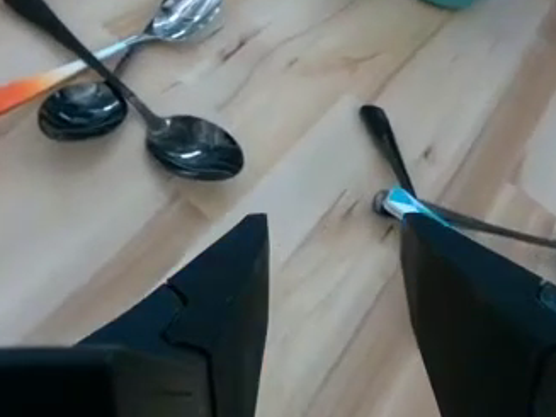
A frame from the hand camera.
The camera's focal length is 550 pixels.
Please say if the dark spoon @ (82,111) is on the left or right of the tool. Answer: To bring the tool in line with the dark spoon @ (82,111), nudge it left.
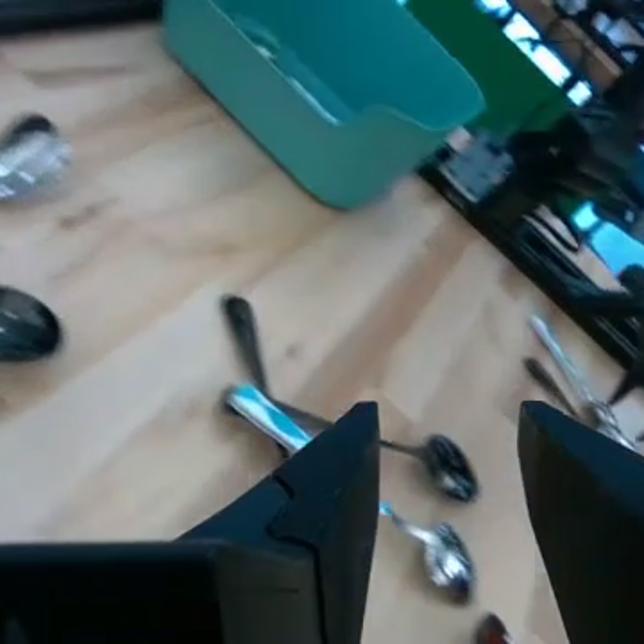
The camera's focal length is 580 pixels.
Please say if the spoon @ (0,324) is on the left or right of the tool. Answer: To bring the tool in line with the spoon @ (0,324), nudge it left.
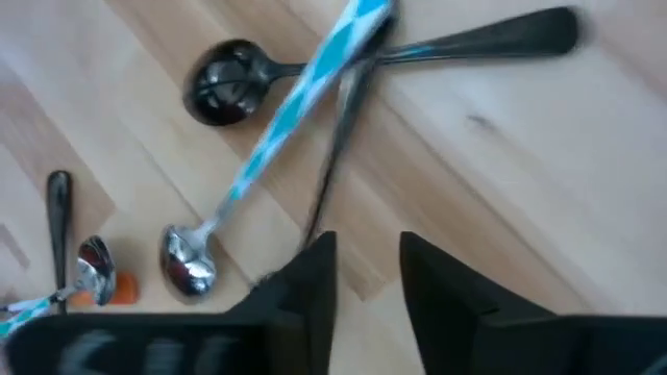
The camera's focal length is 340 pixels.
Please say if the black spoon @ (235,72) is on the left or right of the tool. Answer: To bring the tool in line with the black spoon @ (235,72), nudge it left.
